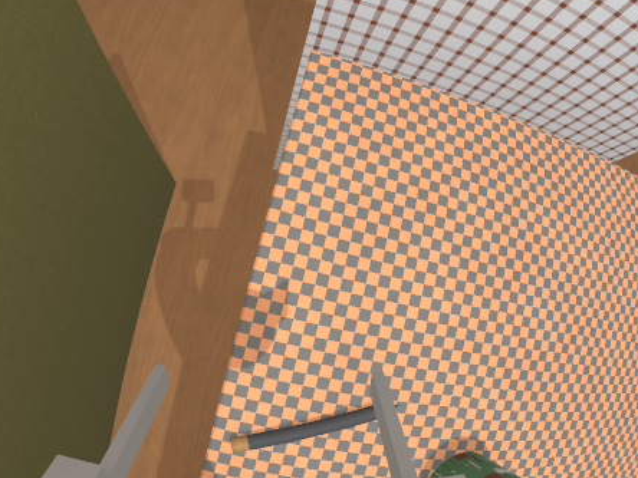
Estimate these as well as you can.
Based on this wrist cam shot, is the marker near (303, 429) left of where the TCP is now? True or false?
false
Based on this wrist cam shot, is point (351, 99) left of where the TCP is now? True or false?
false
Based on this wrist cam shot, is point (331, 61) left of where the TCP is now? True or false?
false
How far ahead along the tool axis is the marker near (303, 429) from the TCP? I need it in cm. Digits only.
12.6
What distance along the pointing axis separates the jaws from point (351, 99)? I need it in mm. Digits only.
257
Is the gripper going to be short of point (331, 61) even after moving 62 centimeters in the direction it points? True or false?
false
